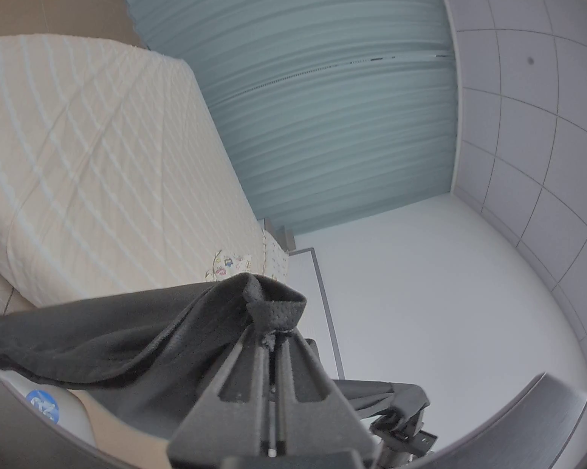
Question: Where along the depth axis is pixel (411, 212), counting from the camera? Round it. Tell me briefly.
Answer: Pixel (411, 212) is at a depth of 2.3 m.

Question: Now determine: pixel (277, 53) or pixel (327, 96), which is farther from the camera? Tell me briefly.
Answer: Of pixel (277, 53) and pixel (327, 96), the one sitting further away is pixel (327, 96).

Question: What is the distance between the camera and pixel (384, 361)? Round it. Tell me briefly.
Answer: In this image, the depth of pixel (384, 361) is roughly 1.2 m.

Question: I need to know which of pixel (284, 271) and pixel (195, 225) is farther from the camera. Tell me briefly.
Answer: Of pixel (284, 271) and pixel (195, 225), the one sitting further away is pixel (284, 271).

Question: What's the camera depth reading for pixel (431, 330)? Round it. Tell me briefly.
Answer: The depth of pixel (431, 330) is 1.3 m.

